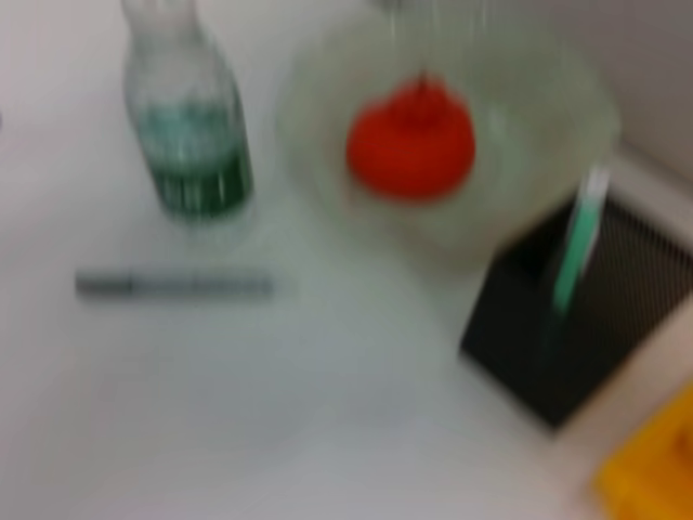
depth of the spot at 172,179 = 35 centimeters
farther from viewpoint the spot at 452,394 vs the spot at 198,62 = The spot at 452,394
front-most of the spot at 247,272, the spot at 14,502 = The spot at 14,502
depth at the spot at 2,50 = 52 centimeters
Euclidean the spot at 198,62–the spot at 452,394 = 22 centimeters
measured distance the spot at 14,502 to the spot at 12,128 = 27 centimeters
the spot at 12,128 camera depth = 47 centimeters
